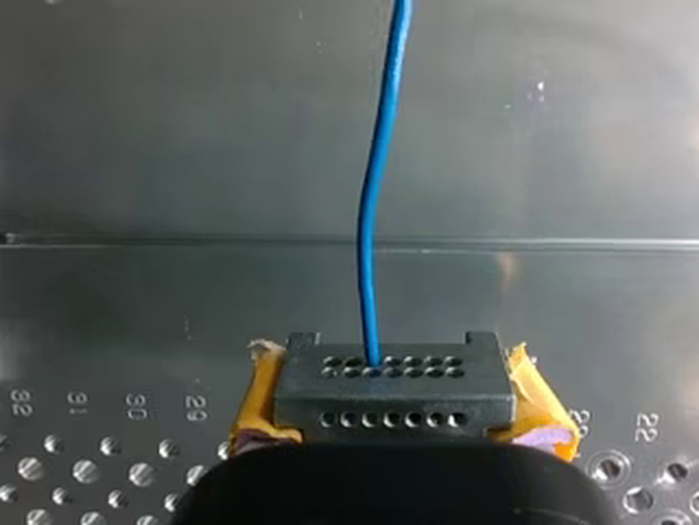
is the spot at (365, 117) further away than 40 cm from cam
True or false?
False.
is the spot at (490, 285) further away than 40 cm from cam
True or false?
False.
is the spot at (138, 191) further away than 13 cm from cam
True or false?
True.
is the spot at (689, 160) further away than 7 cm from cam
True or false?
True.
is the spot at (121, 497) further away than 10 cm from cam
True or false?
True.
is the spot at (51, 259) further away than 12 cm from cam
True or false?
True.
